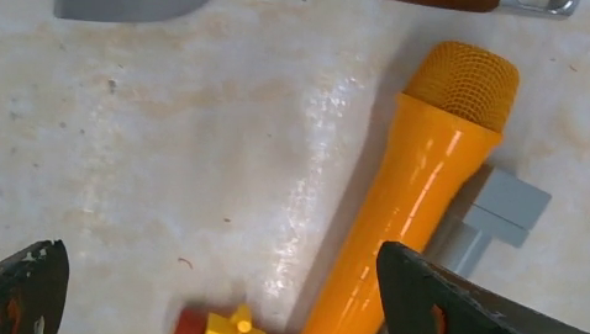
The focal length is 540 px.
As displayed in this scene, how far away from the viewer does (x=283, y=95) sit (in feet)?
0.871

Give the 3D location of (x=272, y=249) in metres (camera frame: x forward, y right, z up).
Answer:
(0.281, -0.013, -0.044)

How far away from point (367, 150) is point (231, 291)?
103mm

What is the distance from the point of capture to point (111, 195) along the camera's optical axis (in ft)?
0.871

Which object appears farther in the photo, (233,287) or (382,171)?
(233,287)

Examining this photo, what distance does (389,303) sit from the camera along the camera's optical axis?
0.139 meters

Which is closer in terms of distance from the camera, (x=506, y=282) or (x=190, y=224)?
(x=190, y=224)

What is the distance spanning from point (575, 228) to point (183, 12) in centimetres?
23.1

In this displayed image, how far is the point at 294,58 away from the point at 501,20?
102 millimetres

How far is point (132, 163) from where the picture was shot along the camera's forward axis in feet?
0.864

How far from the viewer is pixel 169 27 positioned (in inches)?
9.92

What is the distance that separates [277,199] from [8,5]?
162mm

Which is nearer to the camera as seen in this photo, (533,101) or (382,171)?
(382,171)

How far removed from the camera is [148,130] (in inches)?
10.27

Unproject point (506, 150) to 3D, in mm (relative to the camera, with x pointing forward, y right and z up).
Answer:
(285, 106, 8)

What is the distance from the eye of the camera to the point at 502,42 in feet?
0.895

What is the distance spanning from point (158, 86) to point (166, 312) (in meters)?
0.121

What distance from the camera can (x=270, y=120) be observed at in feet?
0.876

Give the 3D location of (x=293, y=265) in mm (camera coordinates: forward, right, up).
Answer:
(285, -2, -52)

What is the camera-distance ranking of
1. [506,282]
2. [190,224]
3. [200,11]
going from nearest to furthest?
[200,11], [190,224], [506,282]

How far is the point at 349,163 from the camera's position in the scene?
27.7 centimetres

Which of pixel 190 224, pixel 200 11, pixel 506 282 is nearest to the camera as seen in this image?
pixel 200 11

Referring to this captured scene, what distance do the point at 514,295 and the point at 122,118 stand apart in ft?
0.749
